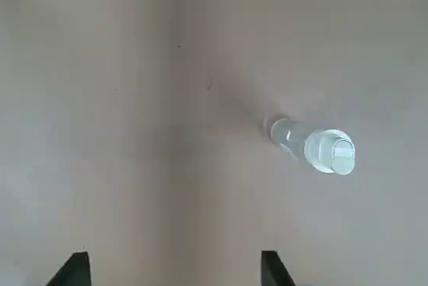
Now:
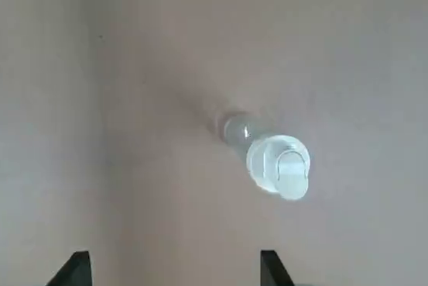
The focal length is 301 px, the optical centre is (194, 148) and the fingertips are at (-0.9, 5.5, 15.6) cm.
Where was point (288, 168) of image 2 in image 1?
[341, 152]
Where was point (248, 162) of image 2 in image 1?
[306, 149]
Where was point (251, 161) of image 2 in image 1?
[309, 148]
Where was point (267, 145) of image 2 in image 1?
[322, 136]
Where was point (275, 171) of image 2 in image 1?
[331, 154]
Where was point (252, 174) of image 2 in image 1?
[309, 158]
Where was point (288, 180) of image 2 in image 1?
[341, 160]
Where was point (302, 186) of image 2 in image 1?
[350, 165]
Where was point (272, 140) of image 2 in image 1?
[326, 133]
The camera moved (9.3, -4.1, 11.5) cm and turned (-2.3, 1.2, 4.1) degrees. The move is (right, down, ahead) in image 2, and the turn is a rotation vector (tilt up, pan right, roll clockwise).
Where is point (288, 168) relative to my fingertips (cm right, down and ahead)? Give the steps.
In image 1: (341, 152)
Lens distortion: small
With the camera's turn undone = (341, 152) rotated by (2.3, -1.2, -4.1) degrees = (333, 130)
Disparity in x = 333 - 288 = 45 px
Pixels from centre = 333 - 194 = 139 px
Depth = (focal length · move right - pixels from centre · move ahead) / disparity = (301 · 9.3 - 139 · 11.5) / 45 = (2799.3 - 1598.5) / 45 = 1200.8 / 45 = 26.7 cm
Right of the camera = (x - centre x) · depth / focal length = (288 - 194) · 26.7 / 301 = 8.3 cm
Down from the camera = (y - centre y) · depth / focal length = (168 - 148) · 26.7 / 301 = 1.8 cm
Offset = (right, down, depth) - fingertips = (8.3, 1.8, 26.7) - (-0.9, 5.5, 15.6) = (9.2, -3.7, 11.1) cm
Between the fingers? no
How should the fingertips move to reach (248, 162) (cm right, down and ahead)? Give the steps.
In image 1: (306, 149)
Lens distortion: small
With the camera's turn undone = (306, 149) rotated by (2.3, -1.2, -4.1) degrees = (298, 129)
Disparity in x = 298 - 248 = 50 px
Pixels from centre = 298 - 194 = 104 px
Depth = (focal length · move right - pixels from centre · move ahead) / disparity = (301 · 9.3 - 104 · 11.5) / 50 = (2799.3 - 1196) / 50 = 1603.3 / 50 = 32.1 cm
Right of the camera = (x - centre x) · depth / focal length = (248 - 194) · 32.1 / 301 = 5.8 cm
Down from the camera = (y - centre y) · depth / focal length = (162 - 148) · 32.1 / 301 = 1.5 cm
Offset = (right, down, depth) - fingertips = (5.8, 1.5, 32.1) - (-0.9, 5.5, 15.6) = (6.7, -4.0, 16.5) cm
Between the fingers? no
